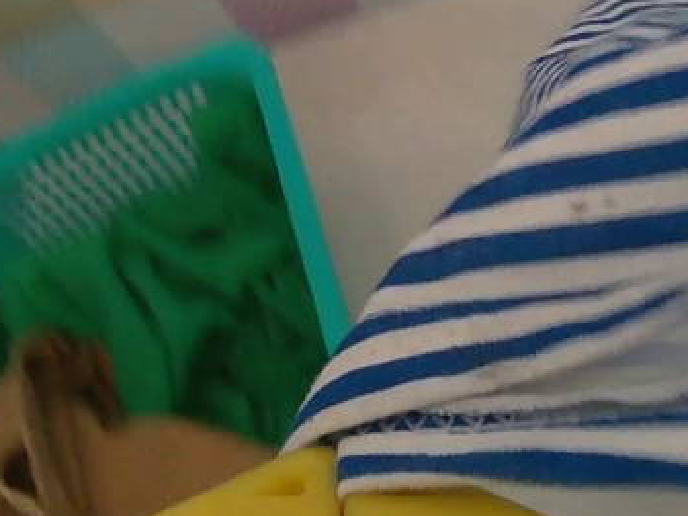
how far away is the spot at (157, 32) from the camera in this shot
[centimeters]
Roughly 55.3 centimeters.

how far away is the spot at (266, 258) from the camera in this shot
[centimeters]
Roughly 41.9 centimeters.

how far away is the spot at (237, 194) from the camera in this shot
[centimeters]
Roughly 43.0 centimeters.

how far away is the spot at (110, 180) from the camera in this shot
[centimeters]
Roughly 48.0 centimeters.

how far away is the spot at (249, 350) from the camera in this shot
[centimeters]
Roughly 42.6 centimeters.

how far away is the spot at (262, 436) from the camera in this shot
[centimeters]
Roughly 41.3 centimeters.

